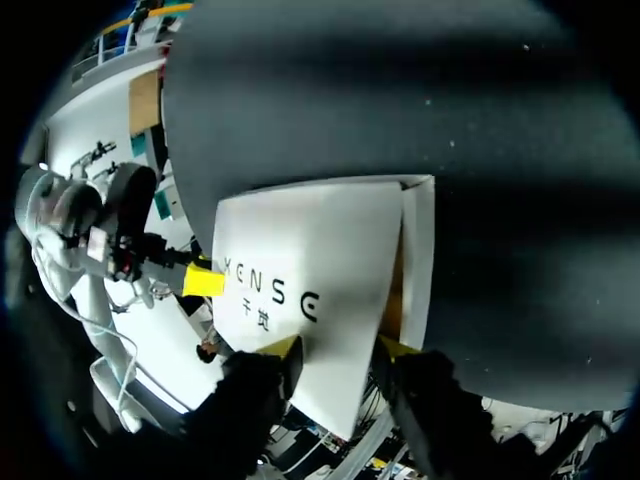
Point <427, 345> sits 160 millimeters from the camera.
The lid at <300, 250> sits 120 millimeters from the camera.
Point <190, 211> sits 479 millimeters from the camera.
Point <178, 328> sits 2447 millimeters from the camera.
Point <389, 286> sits 90 millimeters from the camera.
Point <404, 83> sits 78 millimeters from the camera.
